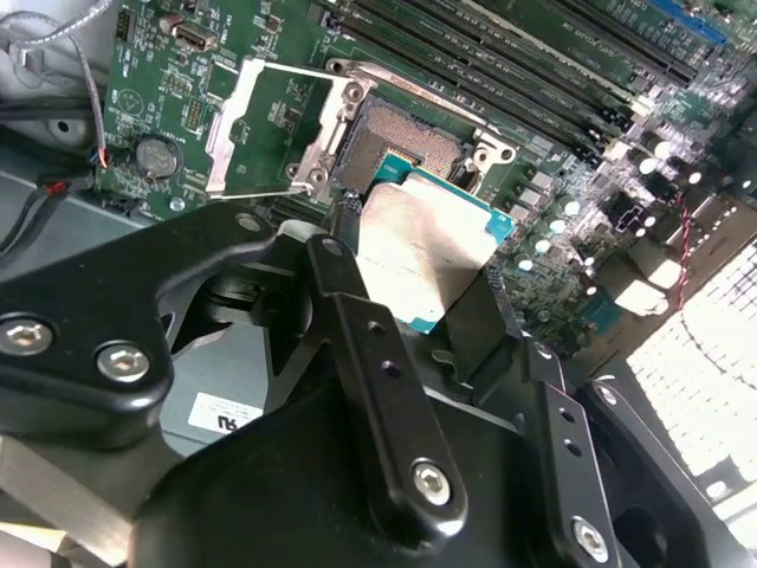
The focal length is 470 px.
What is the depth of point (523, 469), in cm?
8.5
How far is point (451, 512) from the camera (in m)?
0.062
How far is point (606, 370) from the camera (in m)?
0.277
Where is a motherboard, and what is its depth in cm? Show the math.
Location: (574, 121)
Endpoints: (97, 177), (728, 177)
Apparent size = 728 - 97 = 631 px
True size ≈ 32.8 cm
Depth = focal length × true size / apparent size = 470 × 32.8 / 631 = 24.4 cm
